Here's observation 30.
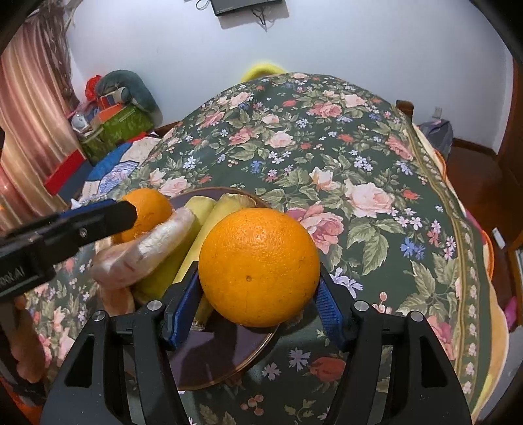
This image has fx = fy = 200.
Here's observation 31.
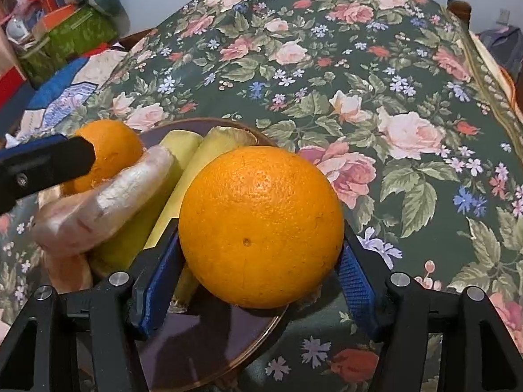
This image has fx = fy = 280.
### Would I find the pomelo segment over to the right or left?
Left.

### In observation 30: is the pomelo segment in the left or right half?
Left.

